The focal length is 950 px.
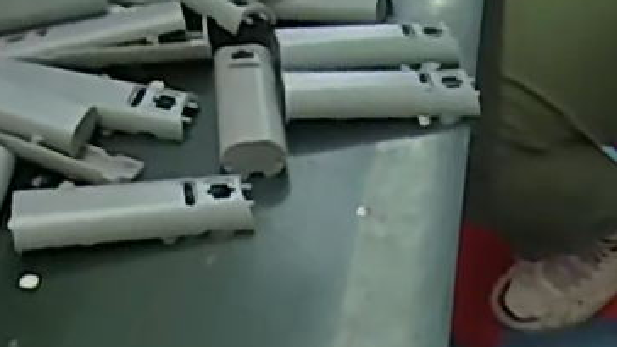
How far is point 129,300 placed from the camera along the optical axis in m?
0.42

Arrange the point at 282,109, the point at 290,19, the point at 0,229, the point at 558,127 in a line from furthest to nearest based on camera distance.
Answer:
the point at 558,127, the point at 290,19, the point at 282,109, the point at 0,229

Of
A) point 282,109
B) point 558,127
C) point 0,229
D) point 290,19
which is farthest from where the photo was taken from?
point 558,127

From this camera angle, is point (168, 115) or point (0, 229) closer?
point (0, 229)

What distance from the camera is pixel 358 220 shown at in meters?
0.46

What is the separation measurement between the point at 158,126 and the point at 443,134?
0.491ft

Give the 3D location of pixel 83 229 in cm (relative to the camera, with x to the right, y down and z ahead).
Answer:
(-10.0, 2.6, 44.1)

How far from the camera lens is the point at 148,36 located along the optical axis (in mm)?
554

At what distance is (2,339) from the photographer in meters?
0.41

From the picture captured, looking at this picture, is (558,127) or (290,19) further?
(558,127)

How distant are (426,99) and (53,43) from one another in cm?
20.9

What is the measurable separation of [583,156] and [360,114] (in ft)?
1.76

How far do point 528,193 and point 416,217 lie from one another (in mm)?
550

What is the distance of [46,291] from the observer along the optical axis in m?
0.43

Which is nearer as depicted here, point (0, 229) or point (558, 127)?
point (0, 229)

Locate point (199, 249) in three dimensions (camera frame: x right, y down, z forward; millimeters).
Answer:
(-50, 35, 445)

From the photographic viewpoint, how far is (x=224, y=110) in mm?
513

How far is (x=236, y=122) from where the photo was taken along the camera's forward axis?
1.643 ft

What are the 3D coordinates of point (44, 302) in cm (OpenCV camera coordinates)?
(-11.3, 5.6, 42.3)

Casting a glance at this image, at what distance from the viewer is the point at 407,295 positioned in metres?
0.41

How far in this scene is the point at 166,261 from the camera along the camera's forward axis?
1.443ft

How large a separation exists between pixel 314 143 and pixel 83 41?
0.15 metres

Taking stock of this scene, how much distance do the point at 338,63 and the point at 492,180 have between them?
41.5 centimetres
